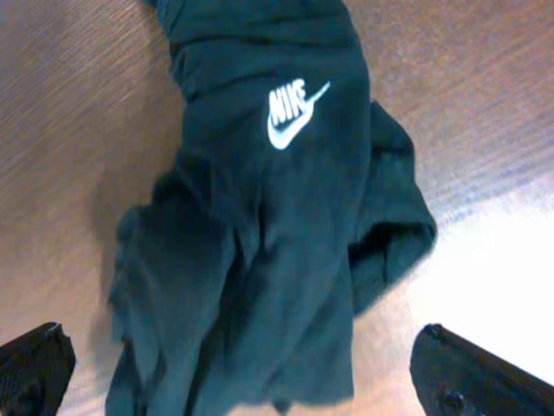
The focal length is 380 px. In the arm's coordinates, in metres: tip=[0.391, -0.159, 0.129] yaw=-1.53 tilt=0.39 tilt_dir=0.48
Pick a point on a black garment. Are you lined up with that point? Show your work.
Black garment: pixel (285, 225)
Spot straight below the gripper: (270, 271)
Offset right in the picture ≈ 0.007 m
Offset up in the picture ≈ 0.021 m
Picture right, in the arm's axes = (cos(yaw), sin(yaw)) = (cos(-1.53), sin(-1.53)) = (0.041, -0.999)
Picture up, in the arm's axes = (-sin(yaw), cos(yaw)) = (0.999, 0.041)
Move = offset right × picture right + offset up × picture up = 0.007 × (0.041, -0.999) + 0.021 × (0.999, 0.041) = (0.021, -0.006) m
New position = tip + move = (0.391, -0.159) + (0.021, -0.006) = (0.412, -0.165) m
Length of the move = √(0.021² + (-0.006)²) = 0.022 m
Lined up (within 0.02 m)? 0.022 ≥ 0.02, so no
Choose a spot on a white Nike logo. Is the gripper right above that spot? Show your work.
White Nike logo: pixel (287, 103)
Spot straight below the gripper: (270, 271)
Offset right in the picture ≈ 0.006 m
Offset up in the picture ≈ 0.076 m
Picture right, in the arm's axes = (cos(yaw), sin(yaw)) = (cos(-1.53), sin(-1.53)) = (0.041, -0.999)
Picture up, in the arm's axes = (-sin(yaw), cos(yaw)) = (0.999, 0.041)
Move = offset right × picture right + offset up × picture up = 0.006 × (0.041, -0.999) + 0.076 × (0.999, 0.041) = (0.076, -0.003) m
New position = tip + move = (0.391, -0.159) + (0.076, -0.003) = (0.467, -0.162) m
Length of the move = √(0.076² + (-0.003)²) = 0.076 m
Lined up (within 0.02 m)? 0.076 ≥ 0.02, so no
